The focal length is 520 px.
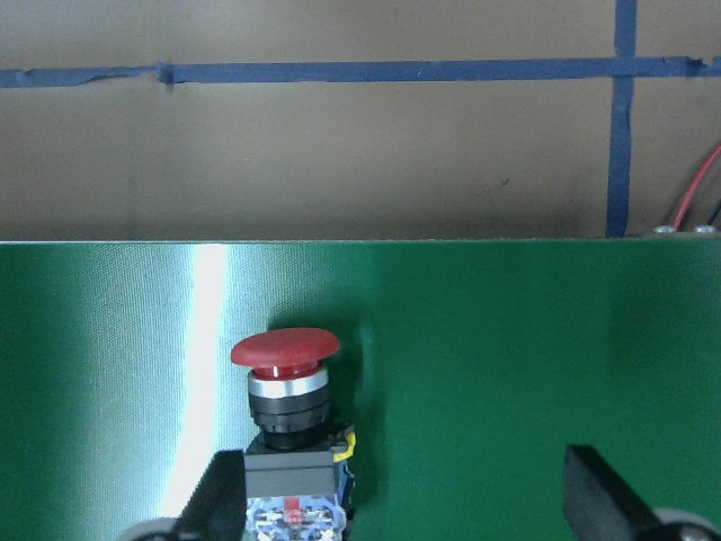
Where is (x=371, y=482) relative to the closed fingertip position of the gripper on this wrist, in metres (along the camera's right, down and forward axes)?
(-0.008, 0.026, 0.046)

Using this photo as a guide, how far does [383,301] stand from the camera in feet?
0.663

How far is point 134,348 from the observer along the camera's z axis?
216 mm

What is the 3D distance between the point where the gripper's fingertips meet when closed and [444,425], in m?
0.047

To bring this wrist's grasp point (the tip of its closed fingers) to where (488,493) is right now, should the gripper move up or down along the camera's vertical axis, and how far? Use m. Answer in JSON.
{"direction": "down", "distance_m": 0.028}

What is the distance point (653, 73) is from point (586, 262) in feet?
0.415

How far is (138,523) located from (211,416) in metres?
0.056

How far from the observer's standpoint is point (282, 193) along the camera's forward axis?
0.276m

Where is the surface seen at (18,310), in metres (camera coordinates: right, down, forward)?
(-0.147, 0.017, 0.224)

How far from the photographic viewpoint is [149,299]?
0.700ft

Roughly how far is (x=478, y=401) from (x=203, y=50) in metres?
0.224

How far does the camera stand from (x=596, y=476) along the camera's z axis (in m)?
0.125

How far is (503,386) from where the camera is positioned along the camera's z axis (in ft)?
0.654

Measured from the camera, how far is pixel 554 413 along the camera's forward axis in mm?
198

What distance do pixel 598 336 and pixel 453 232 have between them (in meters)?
0.095

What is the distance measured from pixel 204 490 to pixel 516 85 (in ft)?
0.757

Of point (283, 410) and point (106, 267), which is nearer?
point (283, 410)

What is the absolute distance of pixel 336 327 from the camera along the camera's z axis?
0.205 meters

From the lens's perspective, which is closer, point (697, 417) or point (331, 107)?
point (697, 417)

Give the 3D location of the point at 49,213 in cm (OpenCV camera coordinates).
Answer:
(-17.4, -3.2, 29.0)

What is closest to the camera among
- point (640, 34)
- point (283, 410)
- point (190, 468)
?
point (283, 410)

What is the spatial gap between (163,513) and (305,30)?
23.7 centimetres

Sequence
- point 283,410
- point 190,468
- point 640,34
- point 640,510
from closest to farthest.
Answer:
point 640,510 → point 283,410 → point 190,468 → point 640,34

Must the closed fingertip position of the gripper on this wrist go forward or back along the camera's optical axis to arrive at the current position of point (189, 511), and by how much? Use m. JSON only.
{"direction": "back", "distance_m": 0.047}

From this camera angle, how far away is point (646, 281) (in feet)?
0.628

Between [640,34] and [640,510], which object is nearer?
[640,510]

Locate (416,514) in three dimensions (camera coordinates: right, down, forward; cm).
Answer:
(2.1, 9.5, 20.4)
